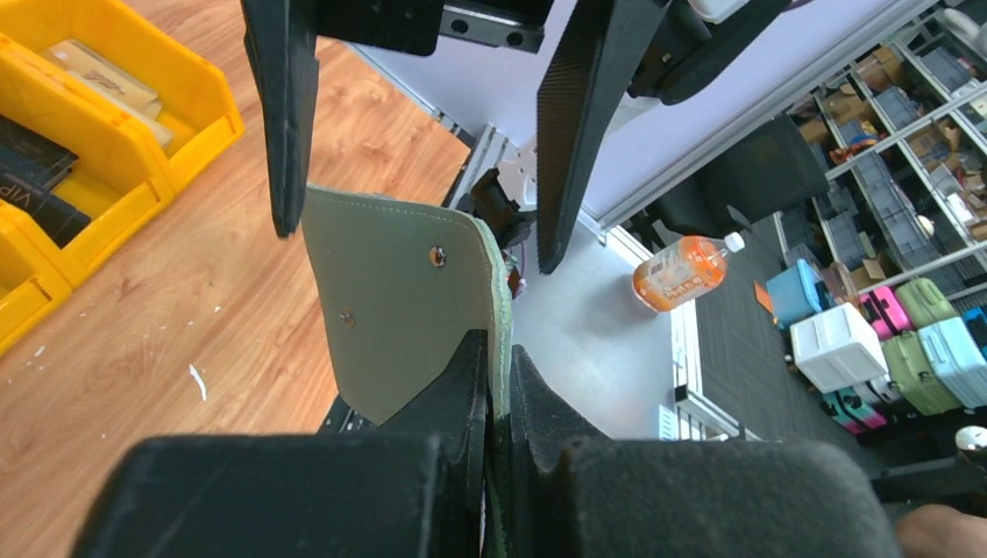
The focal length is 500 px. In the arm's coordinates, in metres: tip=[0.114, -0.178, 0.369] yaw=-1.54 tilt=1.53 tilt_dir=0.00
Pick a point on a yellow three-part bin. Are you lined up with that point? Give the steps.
Yellow three-part bin: pixel (128, 177)
Going straight down, the gripper lands at: (222, 529)
Offset right in the image: about -0.171 m
Offset up in the image: about 0.254 m
Image right, in the arm's axes = (cos(yaw), sin(yaw)) = (cos(-1.54), sin(-1.54)) = (0.031, -1.000)
Image up, in the arm's axes = (-sin(yaw), cos(yaw)) = (1.000, 0.031)
Move = offset right * image right + offset up * image up = -0.171 * (0.031, -1.000) + 0.254 * (1.000, 0.031) = (0.249, 0.179) m
Target = tip + move = (0.114, -0.178) + (0.249, 0.179) = (0.363, 0.001) m
Distance to move = sqrt(0.249^2 + 0.179^2) = 0.307 m
Lined up (within 0.02 m)? 0.307 >= 0.02, so no
